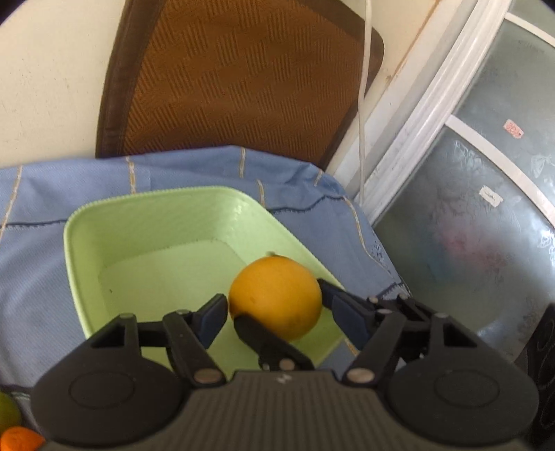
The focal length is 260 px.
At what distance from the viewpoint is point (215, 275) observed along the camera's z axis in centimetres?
21.9

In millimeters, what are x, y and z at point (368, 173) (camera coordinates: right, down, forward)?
(162, -125, 467)

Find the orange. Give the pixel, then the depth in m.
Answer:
[274,298], 0.135 m

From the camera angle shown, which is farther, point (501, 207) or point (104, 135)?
point (501, 207)

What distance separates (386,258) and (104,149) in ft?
1.391

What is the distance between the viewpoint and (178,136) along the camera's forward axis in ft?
0.911

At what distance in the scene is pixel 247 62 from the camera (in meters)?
0.246

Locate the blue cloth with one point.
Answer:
(35, 278)

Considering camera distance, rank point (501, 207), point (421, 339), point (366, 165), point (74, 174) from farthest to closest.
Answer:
point (366, 165) → point (501, 207) → point (74, 174) → point (421, 339)

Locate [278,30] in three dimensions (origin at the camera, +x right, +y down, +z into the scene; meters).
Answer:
(-0.006, -0.238, 0.224)

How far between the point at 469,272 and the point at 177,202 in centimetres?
42.3

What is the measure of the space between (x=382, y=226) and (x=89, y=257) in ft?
1.516

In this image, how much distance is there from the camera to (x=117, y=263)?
0.180 meters

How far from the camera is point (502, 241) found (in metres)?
0.288

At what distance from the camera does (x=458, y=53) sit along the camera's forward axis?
28.6 cm

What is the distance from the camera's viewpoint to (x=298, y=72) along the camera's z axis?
288mm

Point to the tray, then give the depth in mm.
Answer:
(83, 243), 140 mm

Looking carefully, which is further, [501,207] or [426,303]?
[426,303]

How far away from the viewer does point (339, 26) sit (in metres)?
0.246

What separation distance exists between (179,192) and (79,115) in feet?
0.573
